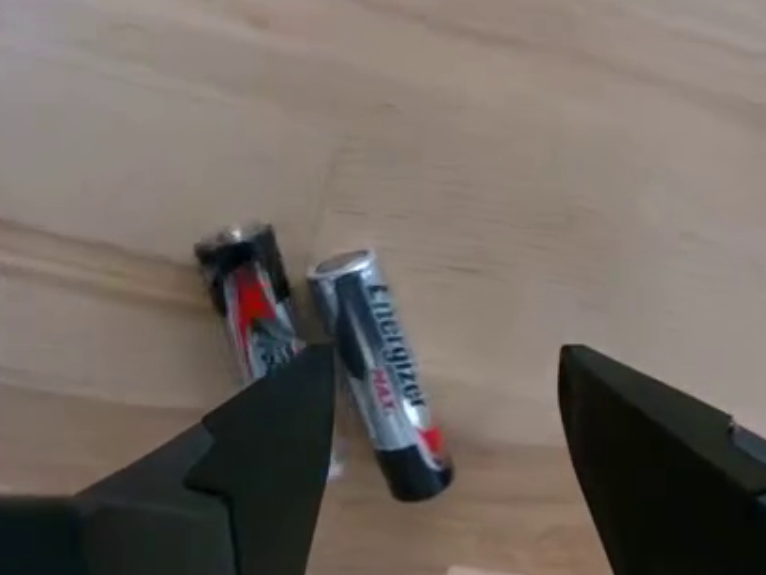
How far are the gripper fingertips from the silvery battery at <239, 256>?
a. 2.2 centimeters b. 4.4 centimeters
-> b
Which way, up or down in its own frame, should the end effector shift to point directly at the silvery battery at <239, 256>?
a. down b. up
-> b
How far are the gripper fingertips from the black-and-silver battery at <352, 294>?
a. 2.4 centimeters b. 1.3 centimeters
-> a
